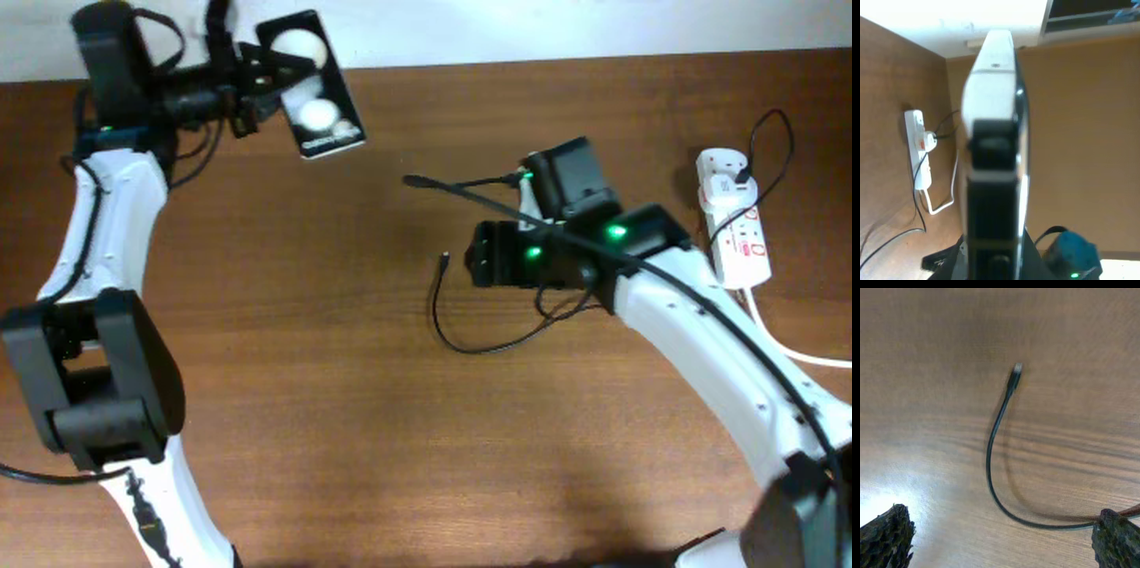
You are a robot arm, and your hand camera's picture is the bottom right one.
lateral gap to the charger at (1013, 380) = 7 mm right
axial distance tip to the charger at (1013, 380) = 171 mm
